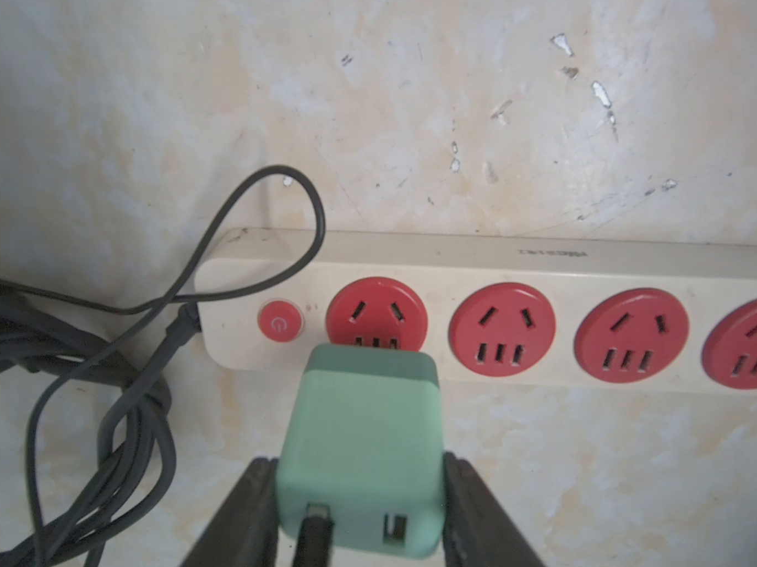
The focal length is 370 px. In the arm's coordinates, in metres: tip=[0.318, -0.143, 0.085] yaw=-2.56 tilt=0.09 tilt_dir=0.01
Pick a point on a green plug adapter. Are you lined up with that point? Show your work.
Green plug adapter: at (362, 440)
Where the gripper would land: (347, 466)
Offset right in the image ≈ 0.004 m
Offset up in the image ≈ 0.011 m
Image right, in the arm's axes = (cos(yaw), sin(yaw)) = (cos(-2.56), sin(-2.56)) = (-0.836, -0.549)
Image up, in the arm's axes = (-sin(yaw), cos(yaw)) = (0.549, -0.836)
Move = offset right * image right + offset up * image up = 0.004 * (-0.836, -0.549) + 0.011 * (0.549, -0.836) = (0.003, -0.011) m
Goal = tip + move = (0.318, -0.143) + (0.003, -0.011) = (0.321, -0.154) m
Distance to move = sqrt(0.003^2 + (-0.011)^2) = 0.011 m
Lined up (within 0.02 m)? 0.011 < 0.02, so yes
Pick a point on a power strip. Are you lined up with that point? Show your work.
Power strip: at (608, 266)
Where the gripper would land: (347, 466)
Offset right in the image ≈ 0.088 m
Offset up in the image ≈ 0.028 m
Image right, in the arm's axes = (cos(yaw), sin(yaw)) = (cos(-2.56), sin(-2.56)) = (-0.836, -0.549)
Image up, in the arm's axes = (-sin(yaw), cos(yaw)) = (0.549, -0.836)
Move = offset right * image right + offset up * image up = 0.088 * (-0.836, -0.549) + 0.028 * (0.549, -0.836) = (-0.058, -0.072) m
Goal = tip + move = (0.318, -0.143) + (-0.058, -0.072) = (0.260, -0.215) m
Distance to move = sqrt((-0.058)^2 + (-0.072)^2) = 0.092 m
Lined up (within 0.02 m)? 0.092 >= 0.02, so no
